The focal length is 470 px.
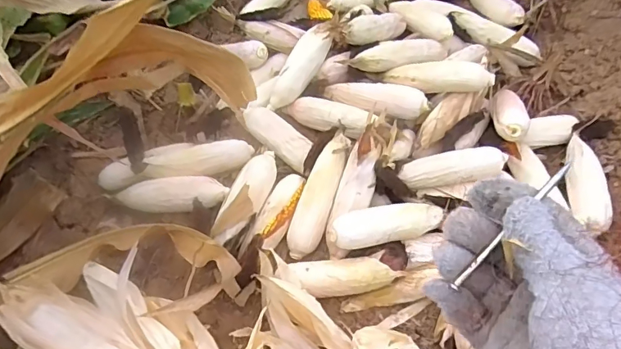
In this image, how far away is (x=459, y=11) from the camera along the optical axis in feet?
3.50

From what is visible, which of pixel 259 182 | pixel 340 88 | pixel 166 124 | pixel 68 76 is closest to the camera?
pixel 68 76

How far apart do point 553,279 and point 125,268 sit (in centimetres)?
54.8

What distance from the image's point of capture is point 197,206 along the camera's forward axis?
0.68 meters

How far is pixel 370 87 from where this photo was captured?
89.3cm

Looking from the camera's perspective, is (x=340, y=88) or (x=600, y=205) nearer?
(x=600, y=205)

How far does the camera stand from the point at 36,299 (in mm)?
644

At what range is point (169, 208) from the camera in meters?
0.82

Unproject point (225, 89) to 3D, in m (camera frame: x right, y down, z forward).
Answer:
(-0.115, -0.115, 0.636)

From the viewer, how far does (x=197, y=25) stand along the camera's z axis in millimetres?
1156

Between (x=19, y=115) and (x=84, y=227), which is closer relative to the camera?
(x=19, y=115)

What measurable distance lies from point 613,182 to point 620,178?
0.091 ft

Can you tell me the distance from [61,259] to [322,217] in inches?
15.81

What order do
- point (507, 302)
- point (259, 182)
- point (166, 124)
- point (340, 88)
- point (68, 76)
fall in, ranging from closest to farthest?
point (507, 302) < point (68, 76) < point (259, 182) < point (340, 88) < point (166, 124)

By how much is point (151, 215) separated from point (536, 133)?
739 mm

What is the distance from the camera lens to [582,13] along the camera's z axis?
1072 mm

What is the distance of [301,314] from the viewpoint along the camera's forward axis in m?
0.70

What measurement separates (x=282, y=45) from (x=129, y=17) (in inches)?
17.96

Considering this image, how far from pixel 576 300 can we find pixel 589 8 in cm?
109.5

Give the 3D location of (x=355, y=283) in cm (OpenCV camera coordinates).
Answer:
(7.0, 16.9, 72.3)

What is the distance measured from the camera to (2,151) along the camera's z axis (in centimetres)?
58.9

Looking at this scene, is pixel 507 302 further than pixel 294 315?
No

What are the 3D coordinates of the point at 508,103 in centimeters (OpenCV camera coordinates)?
(36.3, -13.0, 85.8)
